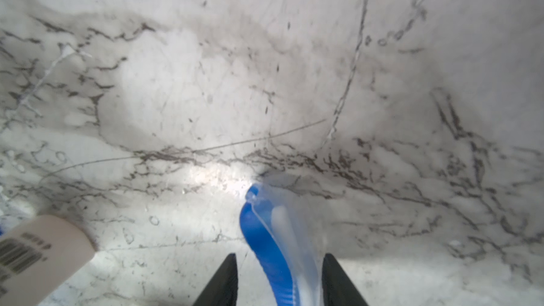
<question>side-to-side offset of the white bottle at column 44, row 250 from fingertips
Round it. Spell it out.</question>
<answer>left twelve centimetres</answer>
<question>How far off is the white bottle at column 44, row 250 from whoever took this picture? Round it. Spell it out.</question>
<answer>ten centimetres</answer>
